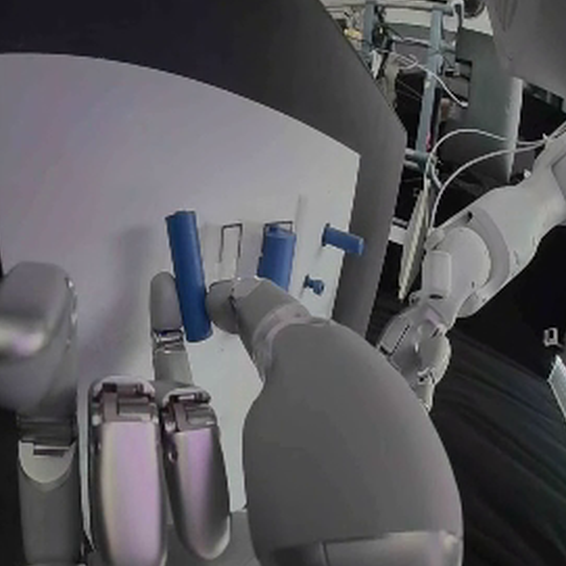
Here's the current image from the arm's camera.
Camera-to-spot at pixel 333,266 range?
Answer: 37 centimetres.
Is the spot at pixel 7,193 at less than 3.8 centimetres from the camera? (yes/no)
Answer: No.
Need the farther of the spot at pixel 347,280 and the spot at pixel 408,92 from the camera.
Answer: The spot at pixel 408,92.
